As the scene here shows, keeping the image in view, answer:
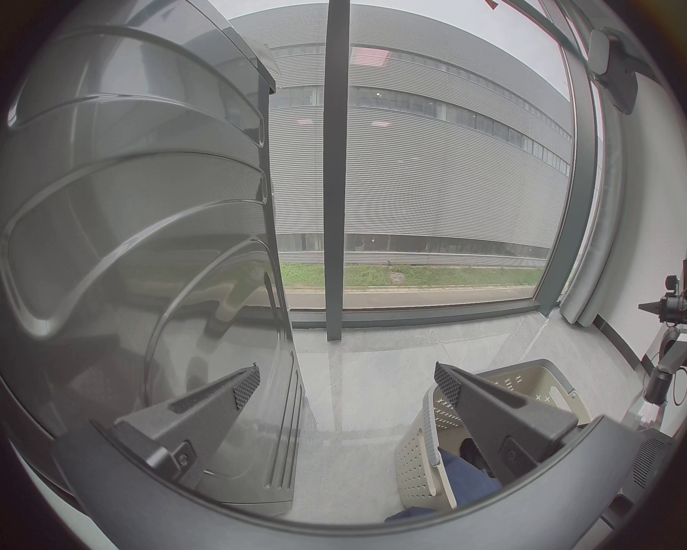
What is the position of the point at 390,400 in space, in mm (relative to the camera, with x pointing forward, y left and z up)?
(566, -164, -439)

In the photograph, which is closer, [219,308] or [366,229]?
[219,308]

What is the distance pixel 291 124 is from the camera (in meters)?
0.527

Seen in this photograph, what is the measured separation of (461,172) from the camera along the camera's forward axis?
642mm

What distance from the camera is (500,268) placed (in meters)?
0.876

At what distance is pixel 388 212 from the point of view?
2.370 feet

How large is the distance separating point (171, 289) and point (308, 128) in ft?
2.208

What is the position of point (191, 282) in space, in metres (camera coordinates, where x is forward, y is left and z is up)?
(0.119, 0.116, -0.006)

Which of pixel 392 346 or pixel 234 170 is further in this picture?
pixel 392 346

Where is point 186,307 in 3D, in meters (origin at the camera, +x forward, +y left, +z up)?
(0.112, 0.116, -0.024)

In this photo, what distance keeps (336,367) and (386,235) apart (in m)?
0.577

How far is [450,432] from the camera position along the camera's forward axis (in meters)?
0.425

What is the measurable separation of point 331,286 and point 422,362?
49.8 centimetres

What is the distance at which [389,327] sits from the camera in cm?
89.8

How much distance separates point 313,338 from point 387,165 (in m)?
0.793

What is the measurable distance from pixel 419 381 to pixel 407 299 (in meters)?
0.420

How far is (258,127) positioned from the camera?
0.673ft

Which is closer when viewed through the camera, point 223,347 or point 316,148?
point 223,347

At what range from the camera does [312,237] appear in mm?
734

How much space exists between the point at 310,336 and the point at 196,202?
800mm

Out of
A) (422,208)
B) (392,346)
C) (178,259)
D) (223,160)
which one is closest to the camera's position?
(178,259)

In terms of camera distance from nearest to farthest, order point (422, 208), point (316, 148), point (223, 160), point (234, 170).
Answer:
point (223, 160) → point (234, 170) → point (316, 148) → point (422, 208)

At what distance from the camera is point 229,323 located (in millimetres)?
171
